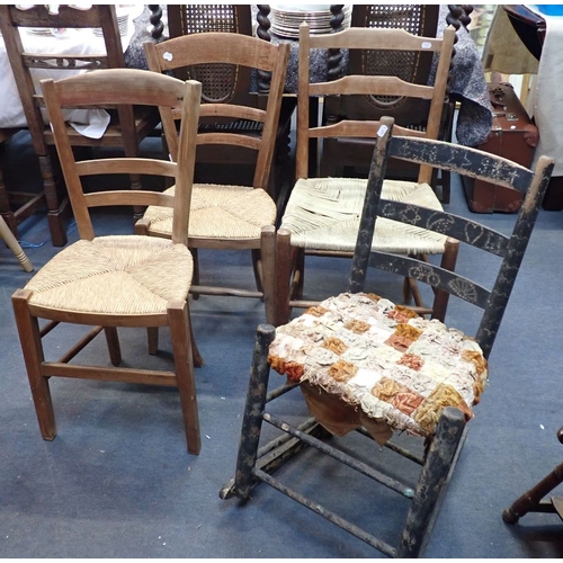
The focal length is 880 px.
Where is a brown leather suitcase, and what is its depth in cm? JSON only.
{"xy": [506, 145], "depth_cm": 304.4}
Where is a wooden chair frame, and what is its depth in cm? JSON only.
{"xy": [429, 274], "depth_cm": 184.1}
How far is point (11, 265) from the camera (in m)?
2.83
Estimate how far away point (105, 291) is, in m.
1.91
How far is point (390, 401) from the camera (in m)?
1.61
